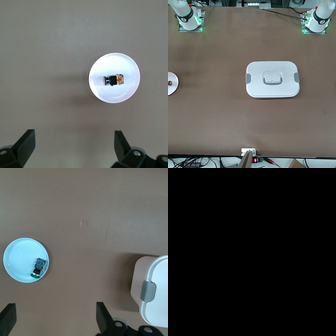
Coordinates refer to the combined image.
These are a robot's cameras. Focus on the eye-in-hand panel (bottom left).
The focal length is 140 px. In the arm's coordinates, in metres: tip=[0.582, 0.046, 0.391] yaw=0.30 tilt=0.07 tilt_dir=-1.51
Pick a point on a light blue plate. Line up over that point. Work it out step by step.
Light blue plate: at (17, 257)
Spot straight below the gripper: (64, 253)
Gap right in the image ≈ -0.198 m
Gap up in the image ≈ -0.011 m
Image right, in the arm's axes = (cos(yaw), sin(yaw)) = (cos(0.30), sin(0.30)) = (0.955, 0.296)
Image up, in the arm's axes = (-sin(yaw), cos(yaw)) = (-0.296, 0.955)
Move = gap right × image right + gap up × image up = -0.198 × (0.955, 0.296) + (-0.011) × (-0.296, 0.955) = (-0.186, -0.069) m
Goal = tip + move = (0.582, 0.046) + (-0.186, -0.069) = (0.396, -0.023) m
Length of the move = √((-0.186)² + (-0.069)²) = 0.198 m
Lined up to begin with (within 0.02 m)? 0.198 ≥ 0.02, so no
